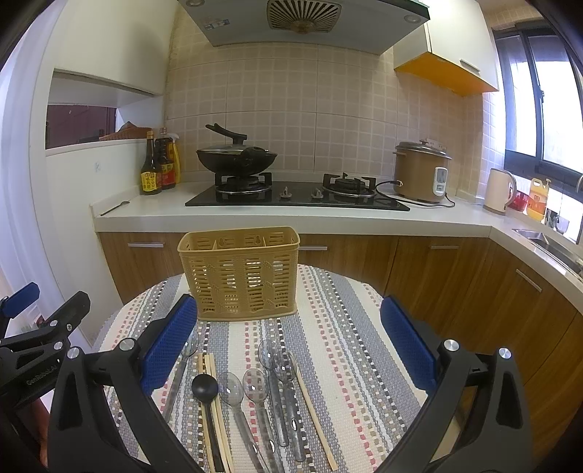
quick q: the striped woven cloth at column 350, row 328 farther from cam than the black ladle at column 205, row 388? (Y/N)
Y
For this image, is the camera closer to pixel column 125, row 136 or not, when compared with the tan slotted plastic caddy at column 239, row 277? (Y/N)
N
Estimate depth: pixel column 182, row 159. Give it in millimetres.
1044 mm
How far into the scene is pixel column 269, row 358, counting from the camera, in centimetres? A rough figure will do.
30 cm
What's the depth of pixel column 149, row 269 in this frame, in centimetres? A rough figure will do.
63 cm
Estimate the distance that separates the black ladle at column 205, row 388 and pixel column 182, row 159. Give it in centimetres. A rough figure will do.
112 cm
